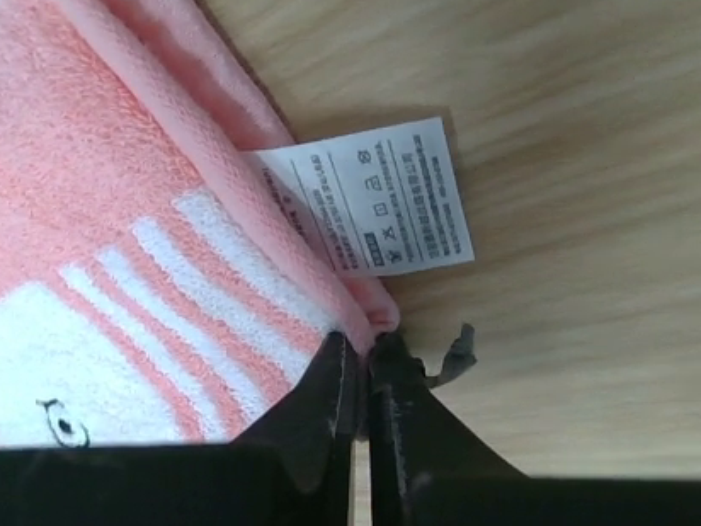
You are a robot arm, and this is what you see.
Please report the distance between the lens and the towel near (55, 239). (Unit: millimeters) 162
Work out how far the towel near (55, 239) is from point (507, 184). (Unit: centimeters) 10.8
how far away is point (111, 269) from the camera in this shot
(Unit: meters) 0.159
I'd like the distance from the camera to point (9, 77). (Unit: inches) 5.7
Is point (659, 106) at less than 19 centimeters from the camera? Yes.
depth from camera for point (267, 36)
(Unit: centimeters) 12.0
